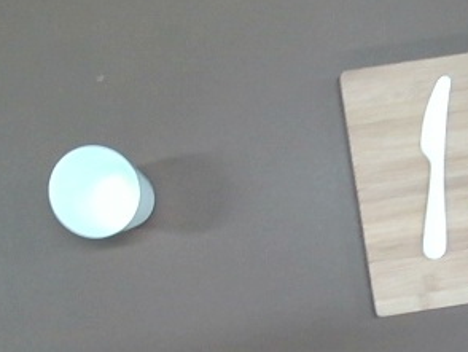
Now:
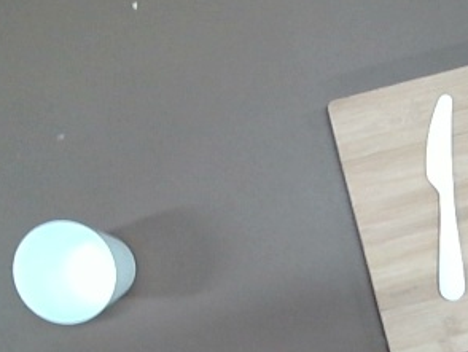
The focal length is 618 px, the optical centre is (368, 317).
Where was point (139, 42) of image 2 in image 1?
[179, 1]
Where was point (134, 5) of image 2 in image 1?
out of view
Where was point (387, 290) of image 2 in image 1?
[376, 244]
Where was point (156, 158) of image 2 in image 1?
[183, 106]
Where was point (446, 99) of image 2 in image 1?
[445, 80]
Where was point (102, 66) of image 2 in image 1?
[144, 19]
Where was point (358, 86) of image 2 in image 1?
[369, 61]
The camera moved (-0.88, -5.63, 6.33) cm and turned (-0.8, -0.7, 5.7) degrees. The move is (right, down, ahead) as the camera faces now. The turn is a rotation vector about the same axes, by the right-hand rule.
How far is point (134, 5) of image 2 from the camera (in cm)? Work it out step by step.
Match in image 1: out of view, so can't triangulate
Depth by eye ~ 51.1 cm
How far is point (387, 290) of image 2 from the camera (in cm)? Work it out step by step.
Match in image 1: (376, 244)
Lens distortion: small
Corrected for the turn = (376, 244) rotated by (0.8, 0.7, -5.7) degrees = (376, 234)
Parallax in y = 234 - 290 = -56 px
Pixels from centre = 234 - 317 = -83 px
Depth = (focal length * move down - pixels from centre * move ahead) / parallax = (618 * (-5.63) - (-83) * 6.33) / (-56) = (-3479.34 - (-525.39)) / (-56) = -2953.95 / (-56) = 52.7 cm
